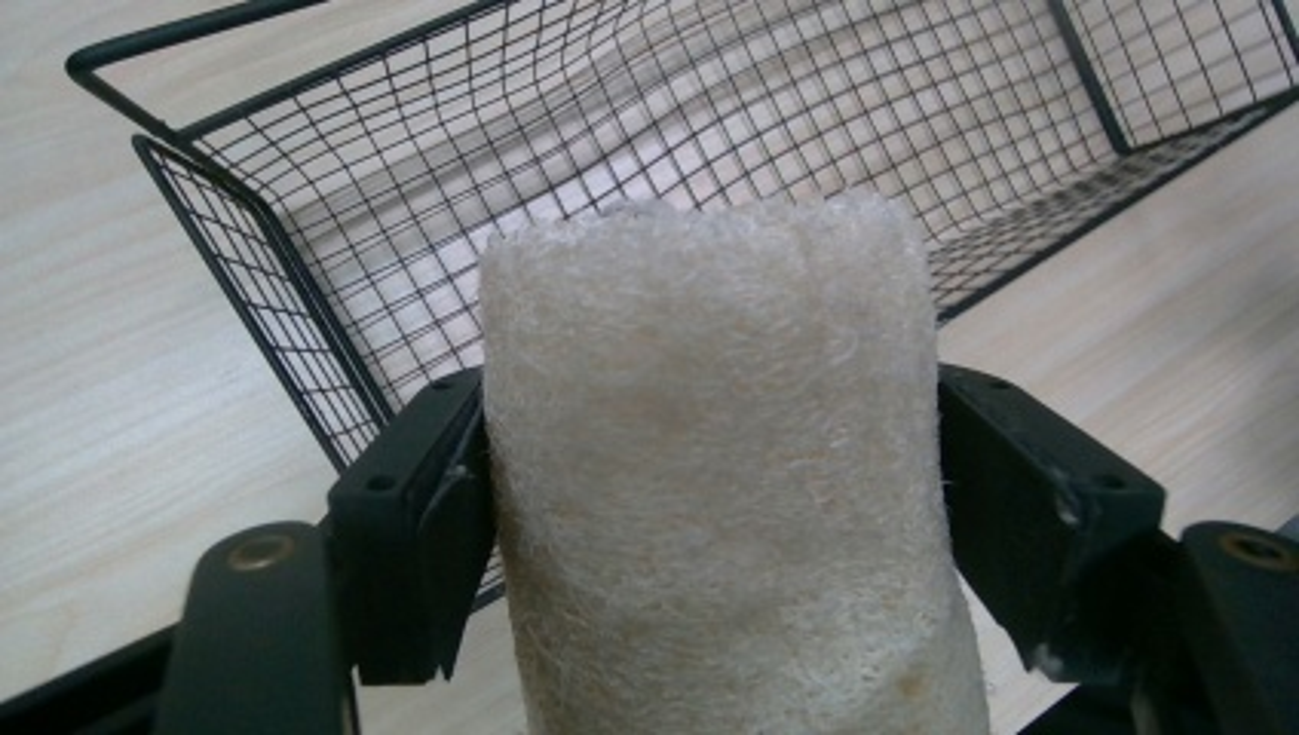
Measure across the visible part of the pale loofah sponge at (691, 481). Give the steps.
Real span ≈ 5.3 cm
Edge pixels: (500, 503), (936, 454)
Span in the image = √((936 - 500)² + (503 - 454)²) = 439 px
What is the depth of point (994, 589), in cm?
8.0
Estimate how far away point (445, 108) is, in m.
0.252
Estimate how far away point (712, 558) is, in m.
0.073
